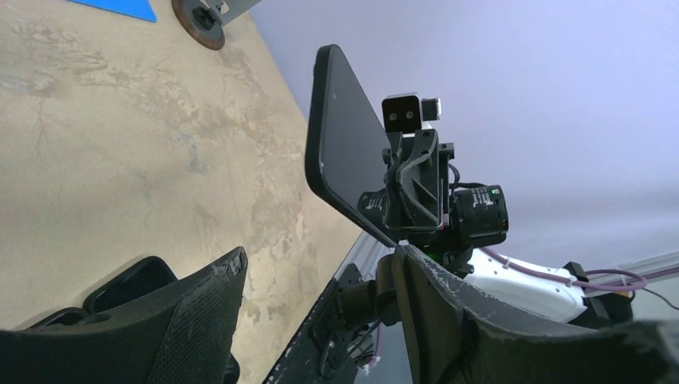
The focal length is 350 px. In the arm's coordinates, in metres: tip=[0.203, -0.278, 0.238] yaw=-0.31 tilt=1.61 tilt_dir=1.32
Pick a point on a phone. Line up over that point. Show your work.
Phone: pixel (344, 144)
Spot straight below the gripper: (65, 367)
Offset right in the picture ≈ -0.018 m (as if seen from straight overhead; perspective puts the point's pixel right of the landing spot)
Offset up in the picture ≈ 0.042 m
Picture right, in the arm's axes = (cos(yaw), sin(yaw)) = (cos(-0.31), sin(-0.31)) = (0.952, -0.305)
Picture up, in the arm's axes = (-sin(yaw), cos(yaw)) = (0.305, 0.952)
Move = offset right × picture right + offset up × picture up = -0.018 × (0.952, -0.305) + 0.042 × (0.305, 0.952) = (-0.004, 0.045) m
Goal = tip + move = (0.203, -0.278) + (-0.004, 0.045) = (0.199, -0.233) m
Distance to move = √((-0.004)² + 0.045²) = 0.045 m
Lined up already (within 0.02 m)? 0.045 ≥ 0.02, so no
